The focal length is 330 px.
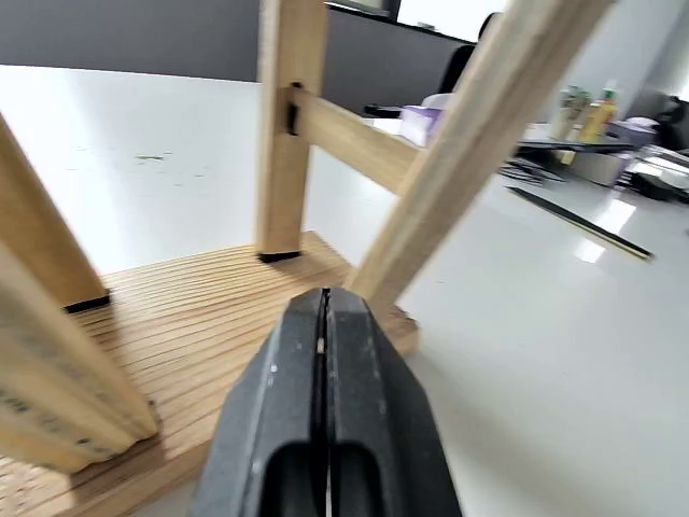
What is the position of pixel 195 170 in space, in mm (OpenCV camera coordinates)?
(-166, -128, 393)

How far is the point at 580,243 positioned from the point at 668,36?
6.379 ft

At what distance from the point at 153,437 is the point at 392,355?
120 millimetres

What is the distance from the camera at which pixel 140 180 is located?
1.150 feet

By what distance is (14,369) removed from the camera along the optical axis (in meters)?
0.080

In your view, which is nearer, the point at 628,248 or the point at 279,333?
the point at 279,333

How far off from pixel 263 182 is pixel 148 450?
163mm

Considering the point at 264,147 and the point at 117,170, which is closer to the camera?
the point at 264,147

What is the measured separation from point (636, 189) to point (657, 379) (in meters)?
0.689

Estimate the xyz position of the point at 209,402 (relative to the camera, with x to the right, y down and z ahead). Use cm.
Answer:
(-5.7, 5.8, 15.1)

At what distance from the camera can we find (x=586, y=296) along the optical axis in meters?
0.339

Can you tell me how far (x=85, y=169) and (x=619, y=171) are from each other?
3.184 feet

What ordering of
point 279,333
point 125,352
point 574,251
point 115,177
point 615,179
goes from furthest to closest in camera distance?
point 615,179
point 574,251
point 115,177
point 125,352
point 279,333

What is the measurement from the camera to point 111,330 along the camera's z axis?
176mm

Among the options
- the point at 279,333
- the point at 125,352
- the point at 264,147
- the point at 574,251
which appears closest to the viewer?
the point at 279,333

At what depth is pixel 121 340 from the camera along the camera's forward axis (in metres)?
0.171

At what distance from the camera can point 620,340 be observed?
0.953 ft

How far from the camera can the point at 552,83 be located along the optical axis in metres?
0.102

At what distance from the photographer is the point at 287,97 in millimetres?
192

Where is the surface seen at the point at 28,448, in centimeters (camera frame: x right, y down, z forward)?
(-9.2, 5.2, 9.6)

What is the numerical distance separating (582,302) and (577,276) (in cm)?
5.3

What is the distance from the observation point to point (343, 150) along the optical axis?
0.176m

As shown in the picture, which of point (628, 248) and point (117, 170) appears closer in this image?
point (117, 170)
